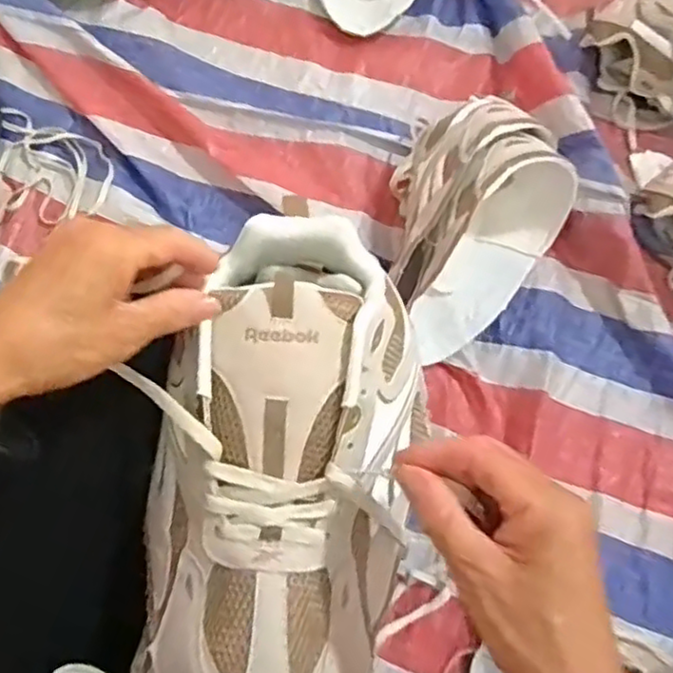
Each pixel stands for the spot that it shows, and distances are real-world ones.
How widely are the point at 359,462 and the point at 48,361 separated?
17.1cm

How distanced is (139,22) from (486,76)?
0.460m

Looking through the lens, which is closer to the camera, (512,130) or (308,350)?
(308,350)

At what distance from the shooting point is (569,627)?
0.292m

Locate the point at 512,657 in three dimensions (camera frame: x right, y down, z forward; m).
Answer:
(0.064, 0.120, 0.293)

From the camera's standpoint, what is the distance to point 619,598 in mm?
786

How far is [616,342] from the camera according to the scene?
839 millimetres

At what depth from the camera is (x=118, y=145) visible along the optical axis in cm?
77.7

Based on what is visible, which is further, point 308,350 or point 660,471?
point 660,471

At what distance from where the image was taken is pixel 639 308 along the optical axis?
0.817m

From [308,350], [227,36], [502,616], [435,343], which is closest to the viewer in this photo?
[502,616]

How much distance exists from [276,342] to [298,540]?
9.8 cm

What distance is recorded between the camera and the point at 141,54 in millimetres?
811

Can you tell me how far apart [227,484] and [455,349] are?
18.60 inches

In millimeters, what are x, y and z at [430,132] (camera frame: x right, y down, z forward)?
(103, -234, 772)

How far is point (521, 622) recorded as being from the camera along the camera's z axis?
0.292 metres

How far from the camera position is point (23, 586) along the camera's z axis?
0.367m

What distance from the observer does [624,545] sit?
2.582 ft

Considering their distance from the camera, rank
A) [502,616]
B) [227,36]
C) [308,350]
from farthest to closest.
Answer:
[227,36] > [308,350] > [502,616]

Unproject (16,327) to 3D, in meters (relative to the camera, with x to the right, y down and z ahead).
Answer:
(-0.130, -0.003, 0.261)

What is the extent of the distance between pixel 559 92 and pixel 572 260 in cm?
20.2

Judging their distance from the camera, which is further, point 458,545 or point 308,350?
point 308,350

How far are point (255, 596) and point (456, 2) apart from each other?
834 mm
